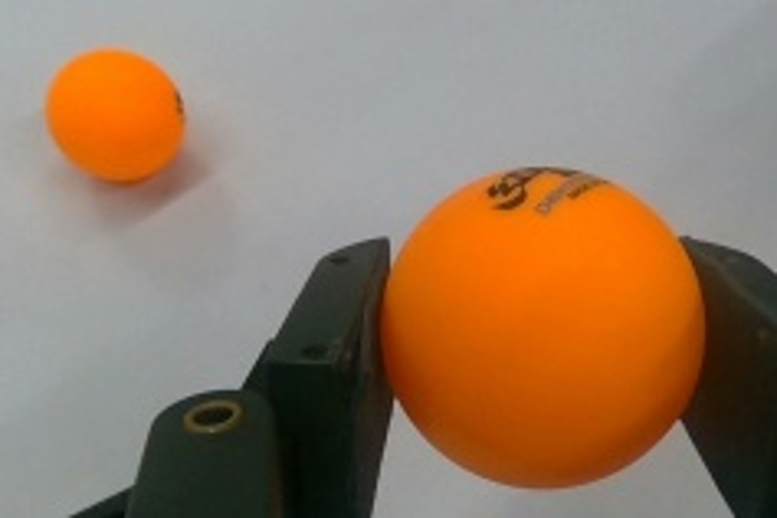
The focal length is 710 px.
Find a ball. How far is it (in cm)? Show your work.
Position in the image: (113, 106)
Endpoints: (47, 116), (181, 116)
Apparent span = 181 − 47 = 134 px
Actual span ≈ 3.9 cm
Distance = focal length × actual span ÷ apparent span = 710 × 3.9 ÷ 134 = 20.7 cm
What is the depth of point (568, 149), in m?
0.270
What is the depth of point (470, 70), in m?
0.283
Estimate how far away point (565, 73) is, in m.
0.290
